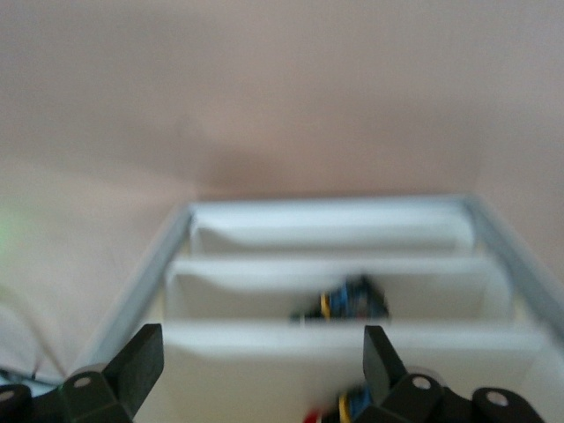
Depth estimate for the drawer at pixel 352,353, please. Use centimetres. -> 21.1 cm
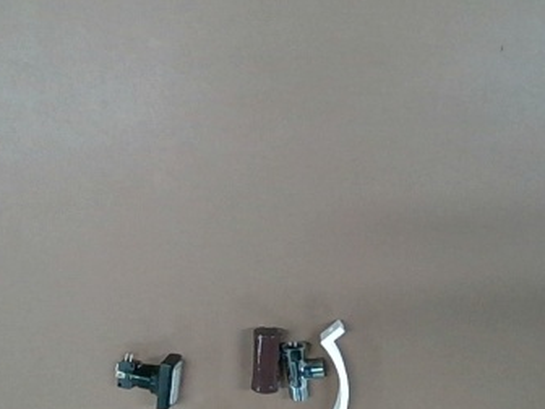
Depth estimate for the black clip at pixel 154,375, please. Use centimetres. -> 61.8 cm
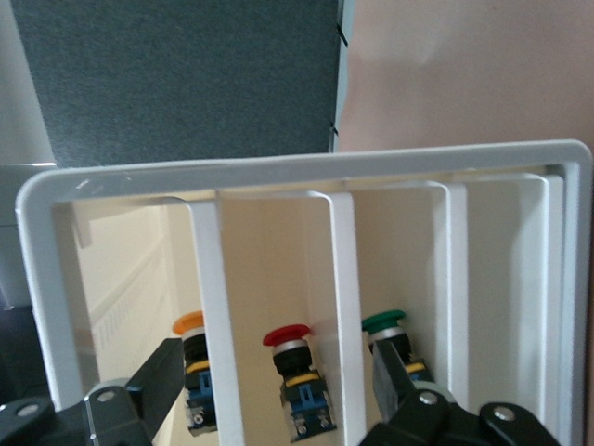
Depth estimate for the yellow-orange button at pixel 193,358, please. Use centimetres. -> 26.1 cm
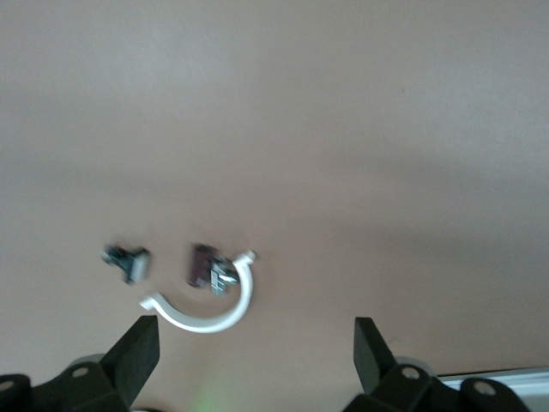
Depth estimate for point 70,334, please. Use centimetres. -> 57.6 cm
